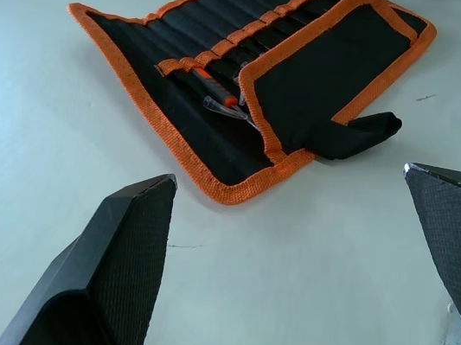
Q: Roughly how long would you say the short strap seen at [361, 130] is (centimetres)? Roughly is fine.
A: ~5 centimetres
